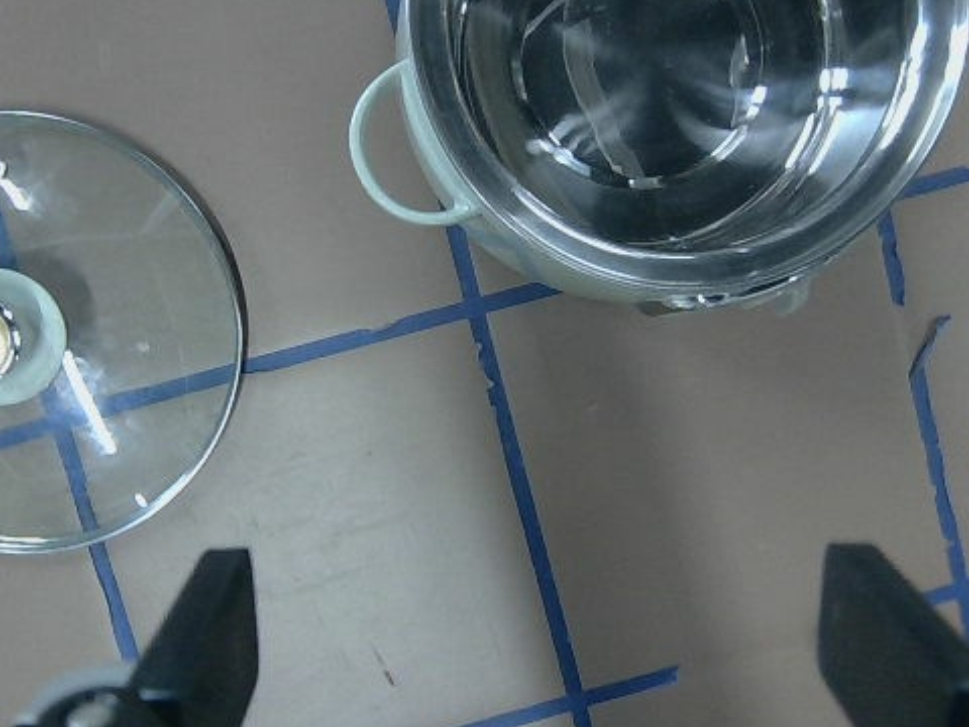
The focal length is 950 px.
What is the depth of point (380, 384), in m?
0.531
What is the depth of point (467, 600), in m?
0.544
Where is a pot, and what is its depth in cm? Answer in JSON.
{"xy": [675, 73], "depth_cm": 49.3}
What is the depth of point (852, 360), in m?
0.546
